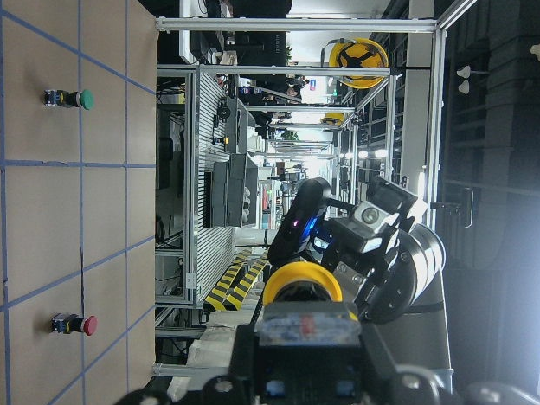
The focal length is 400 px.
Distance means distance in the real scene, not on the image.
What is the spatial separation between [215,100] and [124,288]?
1.421 meters

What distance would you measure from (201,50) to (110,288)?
135.7 cm

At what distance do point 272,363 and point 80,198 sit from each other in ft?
2.864

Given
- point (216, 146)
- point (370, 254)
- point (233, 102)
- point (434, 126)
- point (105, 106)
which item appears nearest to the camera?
point (370, 254)

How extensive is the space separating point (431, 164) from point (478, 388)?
1.464 m

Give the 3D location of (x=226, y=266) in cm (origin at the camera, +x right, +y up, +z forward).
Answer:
(-31.7, -46.1, 291.2)

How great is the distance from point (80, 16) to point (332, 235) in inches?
32.98

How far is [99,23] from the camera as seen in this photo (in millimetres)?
945

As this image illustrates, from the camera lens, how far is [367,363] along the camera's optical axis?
12.2 cm

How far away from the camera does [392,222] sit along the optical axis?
220 millimetres

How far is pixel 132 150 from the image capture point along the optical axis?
1164mm

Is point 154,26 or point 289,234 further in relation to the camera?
point 154,26

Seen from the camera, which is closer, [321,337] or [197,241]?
[321,337]

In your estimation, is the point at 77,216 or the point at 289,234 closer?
the point at 289,234

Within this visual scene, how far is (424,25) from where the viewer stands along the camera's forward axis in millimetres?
1301

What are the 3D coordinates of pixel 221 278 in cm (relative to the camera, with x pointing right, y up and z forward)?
(-32.4, -50.2, 266.3)

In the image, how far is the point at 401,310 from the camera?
0.958 ft

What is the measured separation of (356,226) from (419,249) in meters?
0.105

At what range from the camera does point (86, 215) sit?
91.7cm

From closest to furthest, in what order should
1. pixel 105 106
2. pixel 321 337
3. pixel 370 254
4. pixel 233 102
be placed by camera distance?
pixel 321 337 → pixel 370 254 → pixel 105 106 → pixel 233 102

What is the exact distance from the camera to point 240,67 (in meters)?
1.898

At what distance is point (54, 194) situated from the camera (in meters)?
0.797

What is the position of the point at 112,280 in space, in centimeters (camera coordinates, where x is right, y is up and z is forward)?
(-41.6, -20.6, 106.0)
